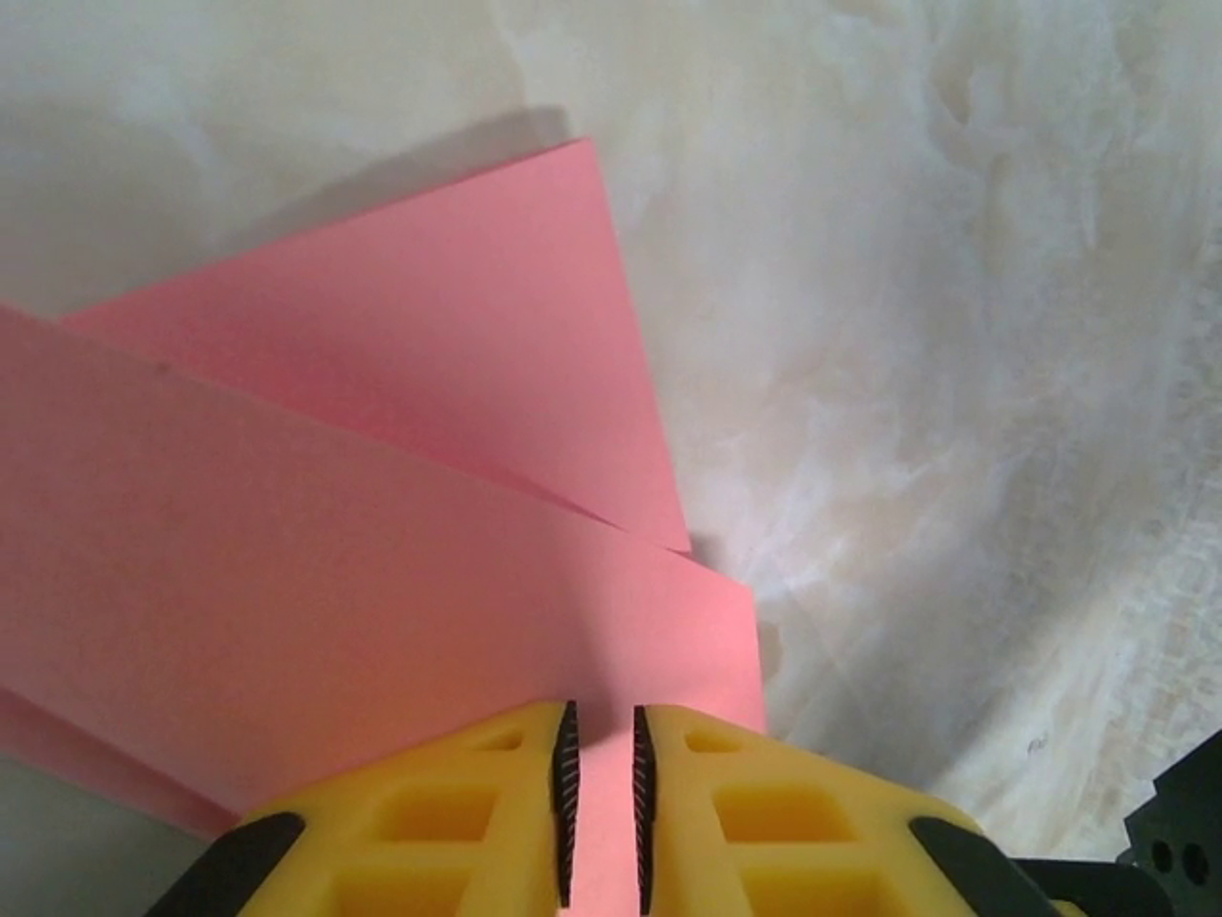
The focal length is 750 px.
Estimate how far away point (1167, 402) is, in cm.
23.4
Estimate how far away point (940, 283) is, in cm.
13.2
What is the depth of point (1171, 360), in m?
0.228
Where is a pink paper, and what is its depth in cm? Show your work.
Location: (260, 600)
Endpoints: (283, 791), (404, 452)
Size in pixels = √((404 − 283)² + (791 − 452)²) = 360 px
Real size ≈ 3.3 cm
Distance from the camera = focal length × real size / size in pixels = 750 × 3.3 / 360 = 6.9 cm
